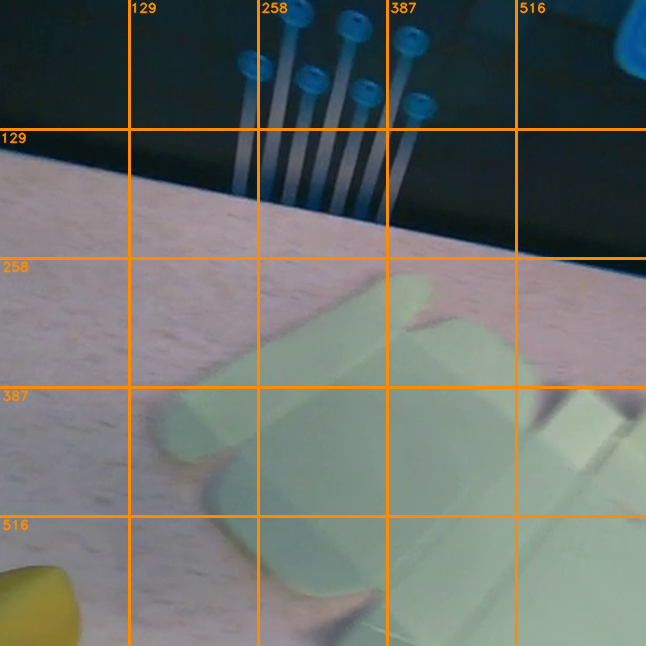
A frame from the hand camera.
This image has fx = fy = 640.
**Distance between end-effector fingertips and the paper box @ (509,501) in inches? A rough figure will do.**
It measures 10in.

